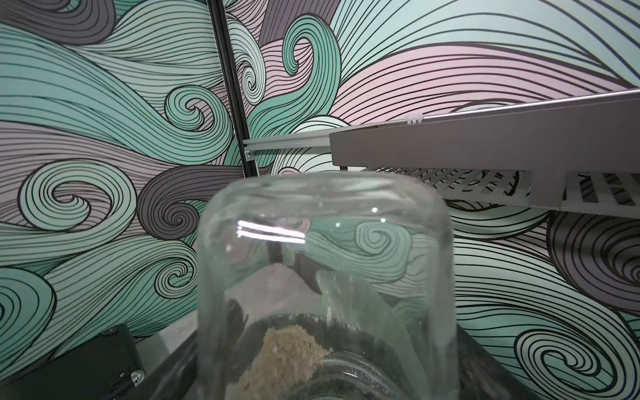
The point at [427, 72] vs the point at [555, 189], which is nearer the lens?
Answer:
The point at [555, 189].
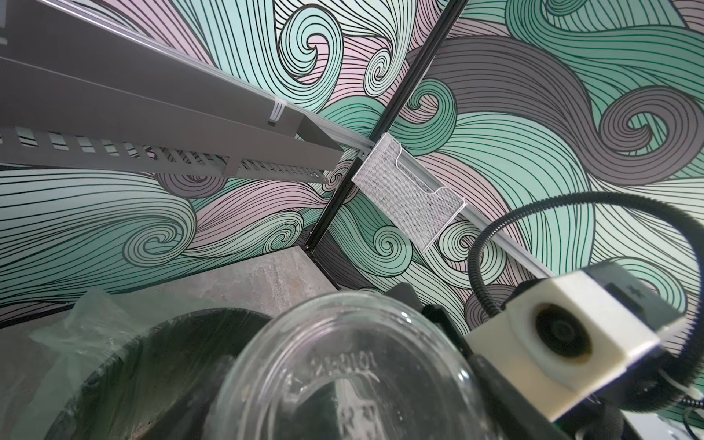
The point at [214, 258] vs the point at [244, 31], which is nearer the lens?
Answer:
The point at [244, 31].
